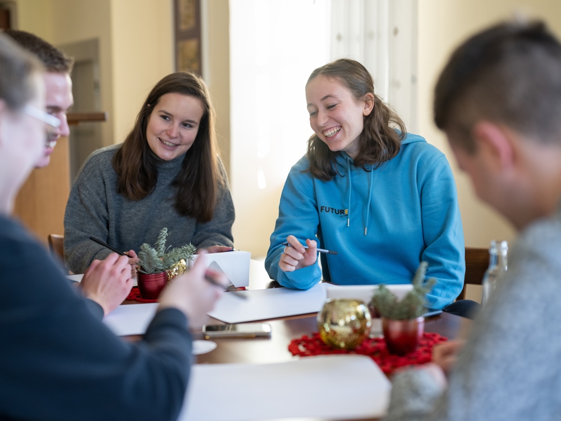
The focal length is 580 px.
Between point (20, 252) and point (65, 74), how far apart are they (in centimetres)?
90

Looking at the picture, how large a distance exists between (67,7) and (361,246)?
462 cm

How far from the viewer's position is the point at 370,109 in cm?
197

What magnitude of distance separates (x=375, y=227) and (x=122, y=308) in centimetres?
83

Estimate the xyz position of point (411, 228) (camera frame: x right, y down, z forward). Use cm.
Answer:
(41, 6, 180)

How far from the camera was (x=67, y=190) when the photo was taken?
3336 millimetres

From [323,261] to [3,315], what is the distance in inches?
56.7

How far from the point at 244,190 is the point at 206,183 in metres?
1.85

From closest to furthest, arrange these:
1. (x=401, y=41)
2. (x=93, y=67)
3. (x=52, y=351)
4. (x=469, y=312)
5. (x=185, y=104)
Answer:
(x=52, y=351) < (x=469, y=312) < (x=185, y=104) < (x=401, y=41) < (x=93, y=67)

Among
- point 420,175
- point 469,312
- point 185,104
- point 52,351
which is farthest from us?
point 185,104

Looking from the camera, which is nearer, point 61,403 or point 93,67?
point 61,403

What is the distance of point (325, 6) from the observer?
389 cm

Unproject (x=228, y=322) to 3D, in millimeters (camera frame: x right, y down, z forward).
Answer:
(-114, 248, 1291)

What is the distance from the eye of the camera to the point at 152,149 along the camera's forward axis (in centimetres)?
221

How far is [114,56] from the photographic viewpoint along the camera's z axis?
479 cm

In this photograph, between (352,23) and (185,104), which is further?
(352,23)

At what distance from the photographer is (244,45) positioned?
12.9ft

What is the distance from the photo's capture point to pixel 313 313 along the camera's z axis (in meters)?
1.37

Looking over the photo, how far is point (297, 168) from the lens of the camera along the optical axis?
6.61ft

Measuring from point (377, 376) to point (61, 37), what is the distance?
5.48 metres

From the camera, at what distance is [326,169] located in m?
1.96

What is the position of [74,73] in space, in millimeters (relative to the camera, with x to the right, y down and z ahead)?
(-1948, -1290, 5538)

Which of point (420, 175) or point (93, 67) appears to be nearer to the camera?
point (420, 175)
